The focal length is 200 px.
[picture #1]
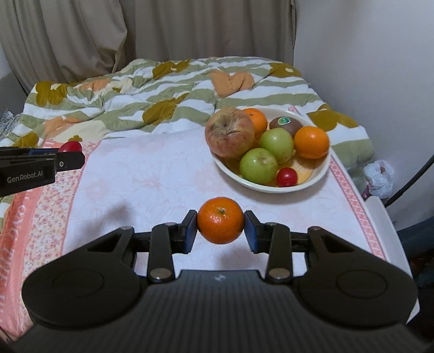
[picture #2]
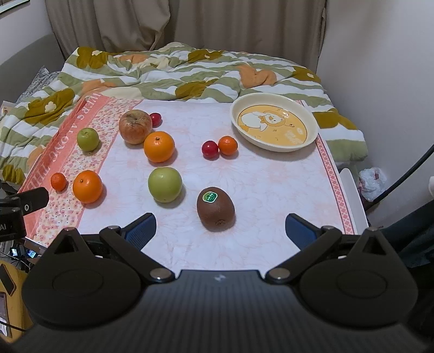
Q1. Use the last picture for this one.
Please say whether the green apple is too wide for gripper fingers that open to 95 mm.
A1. no

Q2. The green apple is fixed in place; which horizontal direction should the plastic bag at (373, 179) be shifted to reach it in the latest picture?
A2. left

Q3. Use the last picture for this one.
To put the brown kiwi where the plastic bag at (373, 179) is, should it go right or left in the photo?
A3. right

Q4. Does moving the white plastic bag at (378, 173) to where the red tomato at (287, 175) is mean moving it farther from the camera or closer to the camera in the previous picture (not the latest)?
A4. closer

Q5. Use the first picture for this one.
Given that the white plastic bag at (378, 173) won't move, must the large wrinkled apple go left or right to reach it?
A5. right

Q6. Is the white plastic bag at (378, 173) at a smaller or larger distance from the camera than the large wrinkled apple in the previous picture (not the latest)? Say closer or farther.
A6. farther

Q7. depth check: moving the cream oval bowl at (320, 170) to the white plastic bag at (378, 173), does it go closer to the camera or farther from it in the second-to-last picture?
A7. farther

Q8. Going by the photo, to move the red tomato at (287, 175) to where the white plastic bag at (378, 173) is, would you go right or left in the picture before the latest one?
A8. right

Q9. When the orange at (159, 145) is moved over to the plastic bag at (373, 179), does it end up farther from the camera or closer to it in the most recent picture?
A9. farther

